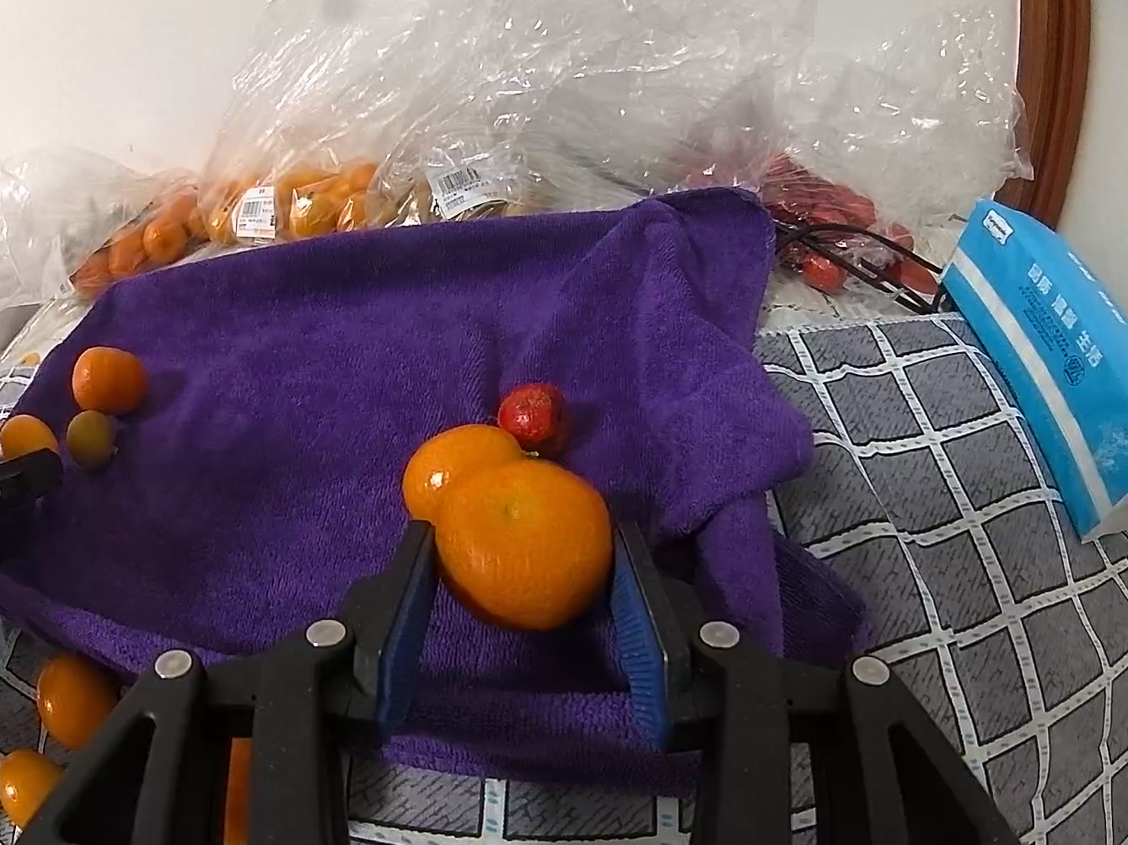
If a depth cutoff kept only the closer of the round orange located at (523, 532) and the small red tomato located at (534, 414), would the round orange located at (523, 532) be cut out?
no
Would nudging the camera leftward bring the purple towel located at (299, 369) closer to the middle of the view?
yes
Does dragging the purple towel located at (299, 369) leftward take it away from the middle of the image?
yes
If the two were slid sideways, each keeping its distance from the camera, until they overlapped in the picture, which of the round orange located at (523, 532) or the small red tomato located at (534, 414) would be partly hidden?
the small red tomato
